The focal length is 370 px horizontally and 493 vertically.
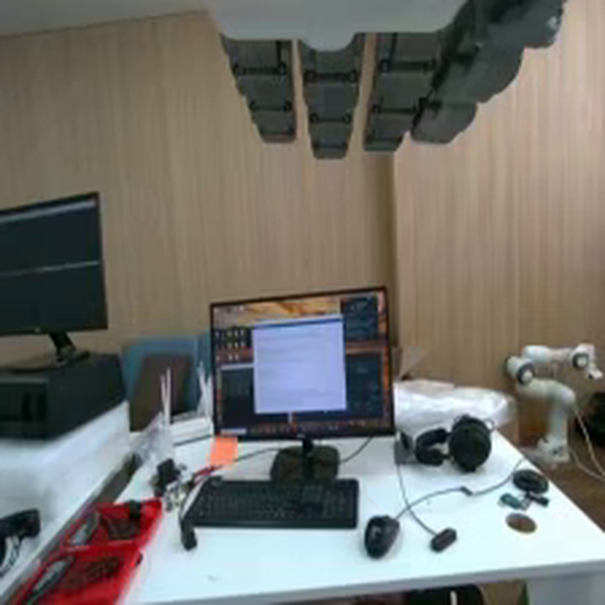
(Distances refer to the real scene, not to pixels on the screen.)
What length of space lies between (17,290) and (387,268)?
2.13m

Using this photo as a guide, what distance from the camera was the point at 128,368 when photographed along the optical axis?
8.291 feet

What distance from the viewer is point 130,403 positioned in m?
2.34

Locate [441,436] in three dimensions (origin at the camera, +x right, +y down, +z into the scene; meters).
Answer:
(0.401, 0.302, 1.093)

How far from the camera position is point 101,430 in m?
1.17

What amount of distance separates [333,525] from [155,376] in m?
1.85

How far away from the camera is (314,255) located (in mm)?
2664

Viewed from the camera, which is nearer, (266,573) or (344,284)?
(266,573)

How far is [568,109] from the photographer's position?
248.8 cm

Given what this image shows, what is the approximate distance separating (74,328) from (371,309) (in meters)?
0.91

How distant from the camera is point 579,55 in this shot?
2484mm

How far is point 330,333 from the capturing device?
1.06 metres

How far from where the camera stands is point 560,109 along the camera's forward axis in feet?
8.16

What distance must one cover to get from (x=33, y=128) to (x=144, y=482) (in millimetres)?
2497

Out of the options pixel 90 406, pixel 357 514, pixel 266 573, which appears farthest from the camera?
pixel 90 406

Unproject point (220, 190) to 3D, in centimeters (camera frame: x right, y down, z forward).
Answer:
(-61.5, -59.6, 264.0)

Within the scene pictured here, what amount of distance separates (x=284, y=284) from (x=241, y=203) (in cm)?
53.4

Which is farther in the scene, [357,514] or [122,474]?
[122,474]

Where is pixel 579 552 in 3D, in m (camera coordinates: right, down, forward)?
(0.536, 0.372, 0.722)

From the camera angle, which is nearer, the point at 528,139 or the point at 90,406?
the point at 90,406

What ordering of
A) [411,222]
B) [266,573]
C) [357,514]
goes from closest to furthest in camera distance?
[266,573], [357,514], [411,222]

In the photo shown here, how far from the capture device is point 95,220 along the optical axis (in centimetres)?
110.6

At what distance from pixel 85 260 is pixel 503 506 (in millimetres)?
1250
